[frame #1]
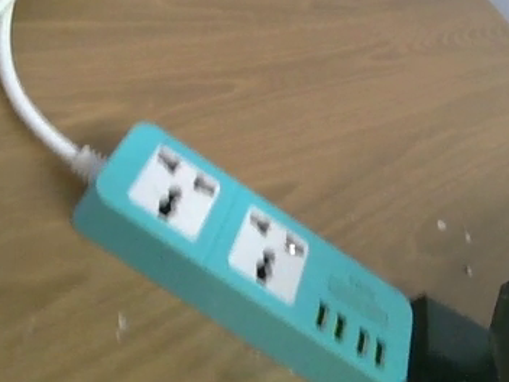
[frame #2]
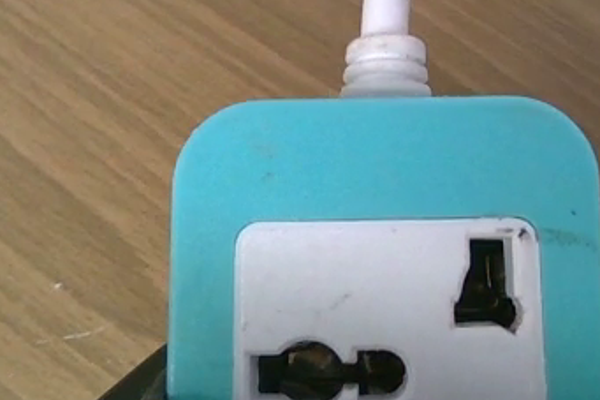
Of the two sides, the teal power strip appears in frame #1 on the left.
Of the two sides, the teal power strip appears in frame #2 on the right.
